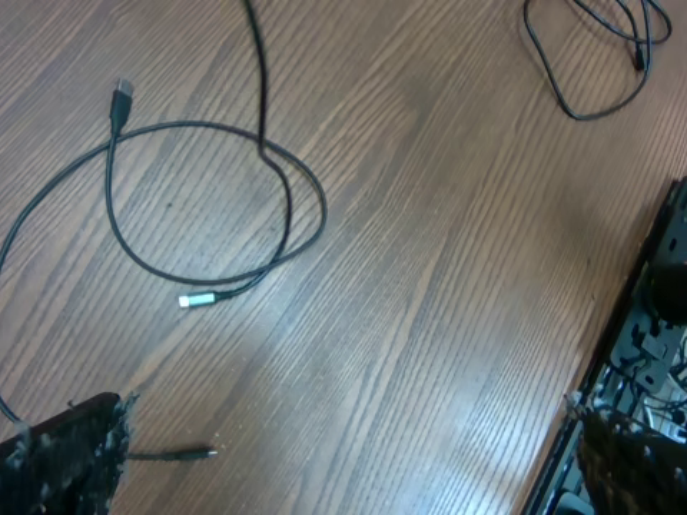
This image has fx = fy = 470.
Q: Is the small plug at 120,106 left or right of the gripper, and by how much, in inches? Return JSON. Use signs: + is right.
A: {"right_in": -8.3}
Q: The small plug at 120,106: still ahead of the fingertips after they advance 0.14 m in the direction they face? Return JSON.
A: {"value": true}
